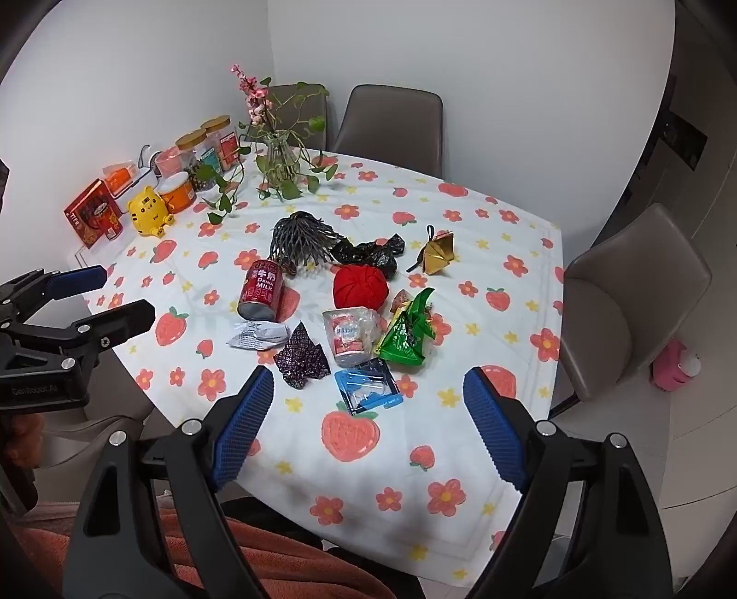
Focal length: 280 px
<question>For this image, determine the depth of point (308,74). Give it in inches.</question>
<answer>40.4</answer>
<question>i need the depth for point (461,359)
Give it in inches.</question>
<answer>16.1</answer>
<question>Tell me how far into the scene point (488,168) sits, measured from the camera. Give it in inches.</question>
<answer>41.5</answer>
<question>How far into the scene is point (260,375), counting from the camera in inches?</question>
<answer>4.2</answer>
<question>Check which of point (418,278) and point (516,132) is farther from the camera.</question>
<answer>point (516,132)</answer>
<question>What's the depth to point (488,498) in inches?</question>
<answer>11.2</answer>
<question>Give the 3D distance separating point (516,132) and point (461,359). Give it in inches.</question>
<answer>38.6</answer>
